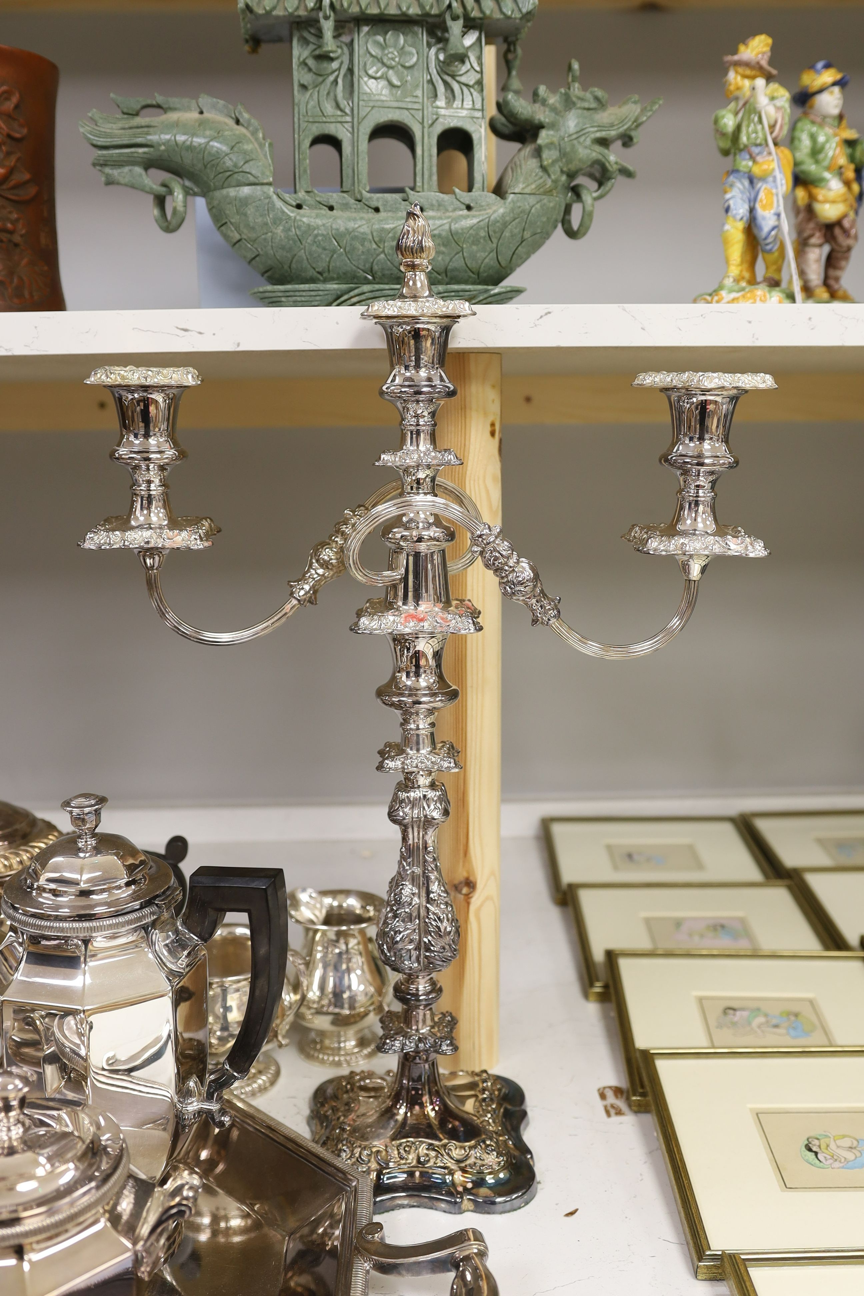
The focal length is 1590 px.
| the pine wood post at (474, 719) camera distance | 99.1 centimetres. |
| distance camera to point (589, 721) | 142.6 centimetres. |
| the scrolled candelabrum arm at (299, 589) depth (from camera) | 89.0 centimetres. |
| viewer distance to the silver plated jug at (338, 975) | 103.4 centimetres. |
